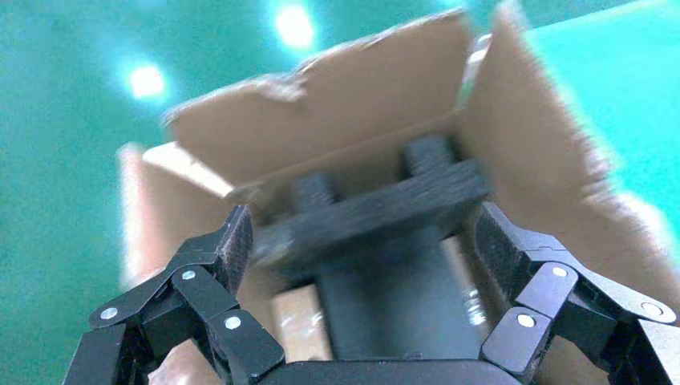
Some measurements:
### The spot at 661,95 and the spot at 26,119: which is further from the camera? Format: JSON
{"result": "spot at 26,119"}

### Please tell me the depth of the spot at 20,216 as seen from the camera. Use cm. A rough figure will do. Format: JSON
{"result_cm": 46}

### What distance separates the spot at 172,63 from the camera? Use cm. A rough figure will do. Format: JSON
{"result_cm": 49}

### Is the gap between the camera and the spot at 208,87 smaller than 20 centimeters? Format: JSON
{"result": false}

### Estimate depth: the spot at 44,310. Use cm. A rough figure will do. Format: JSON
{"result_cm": 43}

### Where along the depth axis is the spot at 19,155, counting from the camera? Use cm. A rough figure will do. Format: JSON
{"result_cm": 49}

